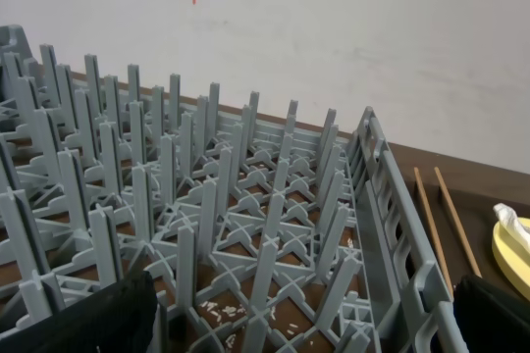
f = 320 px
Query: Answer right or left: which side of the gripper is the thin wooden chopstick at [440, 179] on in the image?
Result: right
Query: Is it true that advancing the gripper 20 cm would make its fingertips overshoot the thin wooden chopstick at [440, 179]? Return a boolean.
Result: False
